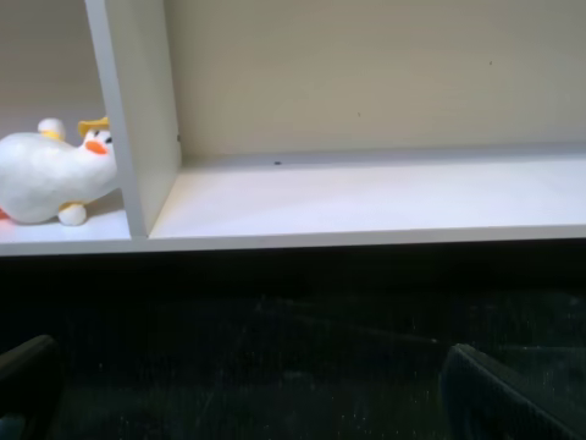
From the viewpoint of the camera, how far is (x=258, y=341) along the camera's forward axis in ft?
1.080

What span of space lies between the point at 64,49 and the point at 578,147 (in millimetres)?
573

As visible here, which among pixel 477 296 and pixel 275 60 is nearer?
pixel 477 296

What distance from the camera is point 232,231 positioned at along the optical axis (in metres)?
0.311

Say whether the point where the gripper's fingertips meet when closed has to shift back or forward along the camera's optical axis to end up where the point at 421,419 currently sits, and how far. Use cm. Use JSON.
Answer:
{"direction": "forward", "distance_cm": 17.3}

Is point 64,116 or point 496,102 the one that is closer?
point 64,116

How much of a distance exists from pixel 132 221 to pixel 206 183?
11.4 centimetres

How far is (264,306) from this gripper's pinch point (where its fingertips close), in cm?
27.4

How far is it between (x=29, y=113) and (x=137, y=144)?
8.16 inches

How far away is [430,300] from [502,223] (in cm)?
9.5

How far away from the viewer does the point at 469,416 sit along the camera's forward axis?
0.090m

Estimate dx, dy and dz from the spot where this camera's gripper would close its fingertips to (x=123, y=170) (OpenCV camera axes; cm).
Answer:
(-11.2, -6.7, 17.9)

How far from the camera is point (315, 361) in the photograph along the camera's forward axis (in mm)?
313

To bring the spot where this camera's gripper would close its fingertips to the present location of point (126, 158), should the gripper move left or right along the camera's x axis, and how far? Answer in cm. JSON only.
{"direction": "left", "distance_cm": 10.9}

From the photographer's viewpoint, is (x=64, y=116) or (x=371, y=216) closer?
(x=371, y=216)

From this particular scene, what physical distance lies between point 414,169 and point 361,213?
12.2cm

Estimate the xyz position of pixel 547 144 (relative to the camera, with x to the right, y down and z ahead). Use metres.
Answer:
(0.298, -0.089, 0.504)

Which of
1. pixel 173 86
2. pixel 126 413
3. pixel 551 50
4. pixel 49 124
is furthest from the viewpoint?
pixel 551 50

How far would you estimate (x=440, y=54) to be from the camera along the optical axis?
1.460 feet

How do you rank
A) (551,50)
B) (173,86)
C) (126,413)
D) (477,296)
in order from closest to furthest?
(126,413) < (477,296) < (173,86) < (551,50)

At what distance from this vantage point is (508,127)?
1.619ft

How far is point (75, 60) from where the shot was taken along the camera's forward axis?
0.383 metres

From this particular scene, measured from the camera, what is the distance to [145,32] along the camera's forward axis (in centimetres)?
31.8

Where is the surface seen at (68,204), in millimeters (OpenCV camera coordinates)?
(-186, -13, 314)

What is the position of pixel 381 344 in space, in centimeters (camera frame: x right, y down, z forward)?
(7.0, 10.0, 33.0)

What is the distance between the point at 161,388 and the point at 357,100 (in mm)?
352

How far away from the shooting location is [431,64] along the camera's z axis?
1.472 ft
